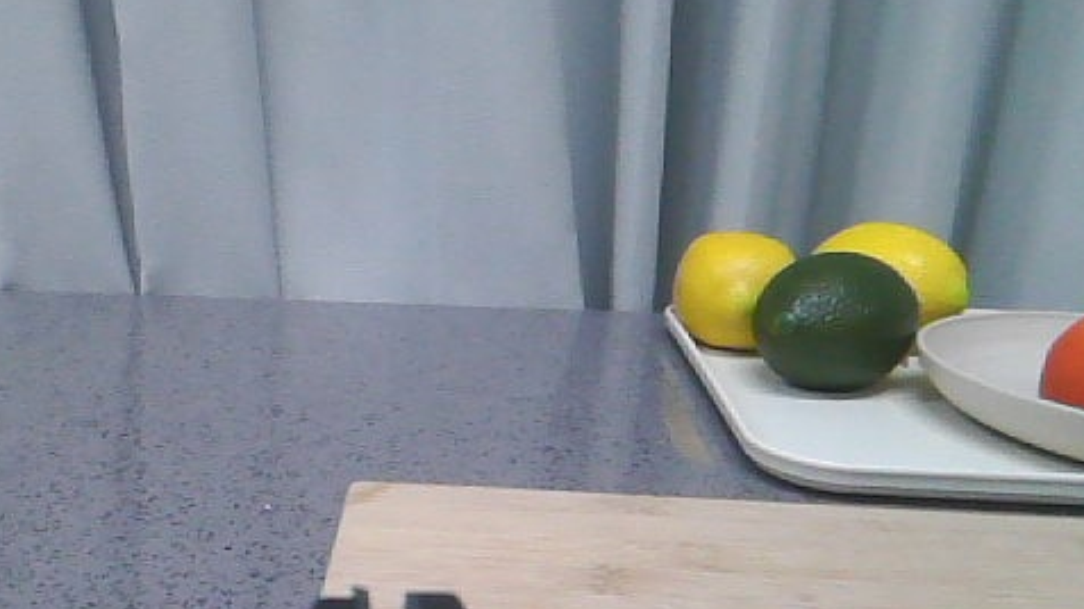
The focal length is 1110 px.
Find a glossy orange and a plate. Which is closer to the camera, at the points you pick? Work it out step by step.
Glossy orange: at (1076, 366), depth ≈ 44.0 cm
Plate: at (1010, 344), depth ≈ 56.7 cm
Comparison: 44.0 < 56.7
Closer: glossy orange
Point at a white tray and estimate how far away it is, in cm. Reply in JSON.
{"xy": [894, 441], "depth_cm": 47.2}
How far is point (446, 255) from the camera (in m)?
0.687
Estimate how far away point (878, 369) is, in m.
0.514
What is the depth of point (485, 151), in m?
0.665
